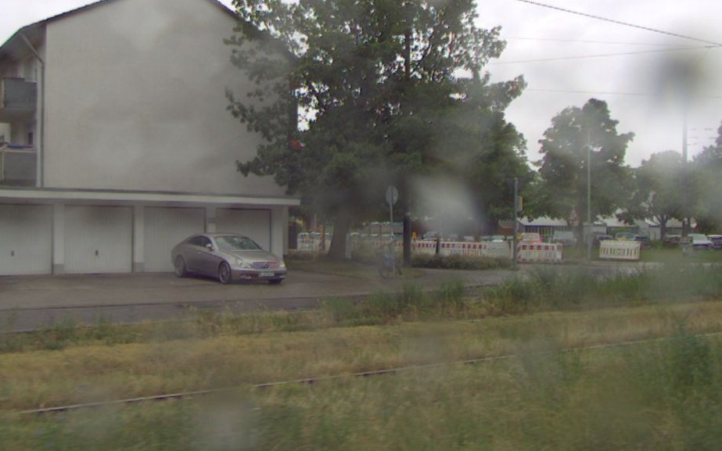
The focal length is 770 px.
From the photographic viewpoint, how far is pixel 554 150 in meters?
47.4

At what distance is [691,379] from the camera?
6.05 m

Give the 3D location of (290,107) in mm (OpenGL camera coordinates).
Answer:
(-3442, 5501, -37188)

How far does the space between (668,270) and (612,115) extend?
2883 cm

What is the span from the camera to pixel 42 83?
28324mm

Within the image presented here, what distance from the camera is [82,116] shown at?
2929cm

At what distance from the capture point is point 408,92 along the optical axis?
1120 inches

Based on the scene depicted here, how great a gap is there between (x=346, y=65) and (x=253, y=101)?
679 centimetres

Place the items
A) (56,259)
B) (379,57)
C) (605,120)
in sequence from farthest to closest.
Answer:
(605,120)
(379,57)
(56,259)

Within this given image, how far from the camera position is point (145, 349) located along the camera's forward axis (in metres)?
9.08

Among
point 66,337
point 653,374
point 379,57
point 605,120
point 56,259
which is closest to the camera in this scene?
point 653,374

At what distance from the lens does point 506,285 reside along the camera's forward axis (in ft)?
52.9

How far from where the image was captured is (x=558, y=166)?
48.4 metres

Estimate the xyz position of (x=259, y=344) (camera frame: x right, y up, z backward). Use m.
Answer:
(-1.36, -1.51, -10.11)

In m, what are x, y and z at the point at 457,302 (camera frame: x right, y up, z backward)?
(1.77, -1.40, -15.03)

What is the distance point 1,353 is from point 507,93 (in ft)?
94.6

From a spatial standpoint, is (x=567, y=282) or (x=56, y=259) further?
(x=56, y=259)

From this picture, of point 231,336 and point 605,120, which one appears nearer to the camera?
point 231,336

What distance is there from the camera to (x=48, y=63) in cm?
2843

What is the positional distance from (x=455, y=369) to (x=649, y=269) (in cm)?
1253

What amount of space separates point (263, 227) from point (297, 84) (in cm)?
727

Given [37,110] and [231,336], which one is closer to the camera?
[231,336]

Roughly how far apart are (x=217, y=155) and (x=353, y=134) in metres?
8.07
